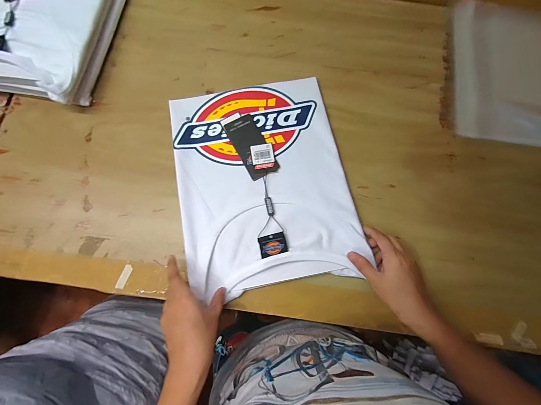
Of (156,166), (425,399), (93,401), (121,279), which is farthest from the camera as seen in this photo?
(93,401)

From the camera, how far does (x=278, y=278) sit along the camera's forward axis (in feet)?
1.20

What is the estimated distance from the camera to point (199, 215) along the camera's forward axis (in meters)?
0.39

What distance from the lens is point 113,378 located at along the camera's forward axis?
21.43 inches

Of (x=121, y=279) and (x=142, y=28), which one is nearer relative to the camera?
(x=121, y=279)

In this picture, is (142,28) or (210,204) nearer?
(210,204)

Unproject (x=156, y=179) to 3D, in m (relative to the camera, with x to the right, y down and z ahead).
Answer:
(-0.183, -0.037, 0.416)

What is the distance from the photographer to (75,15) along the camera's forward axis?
43.0 centimetres

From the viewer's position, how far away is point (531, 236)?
42.0cm

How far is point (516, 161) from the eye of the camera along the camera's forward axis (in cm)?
43.7

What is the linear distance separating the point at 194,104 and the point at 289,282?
327mm

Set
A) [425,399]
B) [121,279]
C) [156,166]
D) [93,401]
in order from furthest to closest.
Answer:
[93,401] > [156,166] > [121,279] > [425,399]

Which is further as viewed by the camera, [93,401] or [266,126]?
[93,401]

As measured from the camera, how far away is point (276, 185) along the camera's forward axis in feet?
1.33

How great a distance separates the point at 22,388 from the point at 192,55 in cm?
65.3

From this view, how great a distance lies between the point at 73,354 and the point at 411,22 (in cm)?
98.4

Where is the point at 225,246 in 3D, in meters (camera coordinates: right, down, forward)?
(-0.066, 0.064, 0.378)

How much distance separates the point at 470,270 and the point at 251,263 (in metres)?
0.34

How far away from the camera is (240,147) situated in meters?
0.42

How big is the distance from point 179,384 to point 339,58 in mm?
546

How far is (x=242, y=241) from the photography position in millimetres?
378

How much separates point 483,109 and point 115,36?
0.68m

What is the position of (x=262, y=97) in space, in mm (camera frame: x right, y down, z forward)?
(-13, -178, 438)
